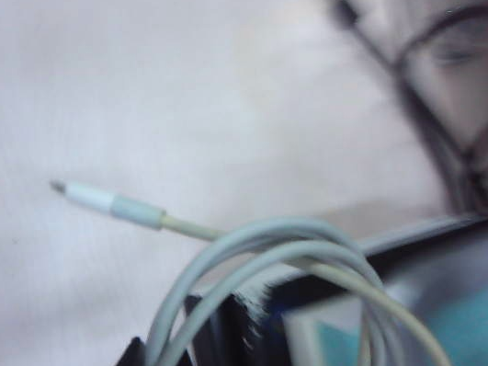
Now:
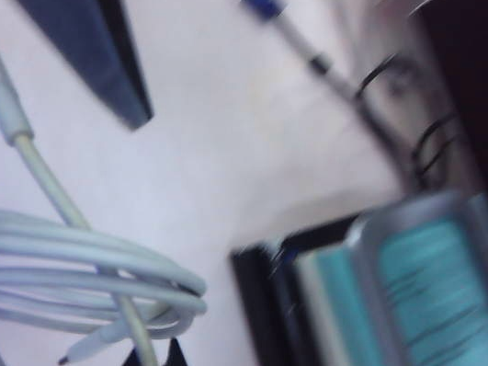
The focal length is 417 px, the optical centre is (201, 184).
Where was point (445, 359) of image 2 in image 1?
out of view
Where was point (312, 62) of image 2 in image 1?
[341, 2]
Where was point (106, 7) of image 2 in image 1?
moved
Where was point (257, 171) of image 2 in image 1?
[240, 165]
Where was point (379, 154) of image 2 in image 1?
[422, 150]
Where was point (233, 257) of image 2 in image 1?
[188, 301]
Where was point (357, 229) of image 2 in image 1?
[398, 298]
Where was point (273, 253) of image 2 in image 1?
[247, 311]
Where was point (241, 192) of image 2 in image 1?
[211, 197]
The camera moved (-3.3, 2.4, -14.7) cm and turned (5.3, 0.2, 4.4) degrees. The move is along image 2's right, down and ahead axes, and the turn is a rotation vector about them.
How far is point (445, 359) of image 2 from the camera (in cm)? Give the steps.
In image 1: out of view, so can't triangulate
Estimated depth ≈ 32.6 cm
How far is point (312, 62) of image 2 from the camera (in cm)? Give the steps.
In image 1: (341, 2)
Lens distortion: small
Corrected for the turn = (341, 2) rotated by (-5.3, -0.2, -4.4) degrees = (322, 37)
Parallax in y = 37 - 62 = -25 px
Pixels from centre = 37 - 184 = -147 px
Depth = (focal length * move down - pixels from centre * move ahead) / parallax = (417 * 2.4 - (-147) * (-14.7)) / (-25) = (1000.8 - 2160.9) / (-25) = -1160.1 / (-25) = 46.4 cm
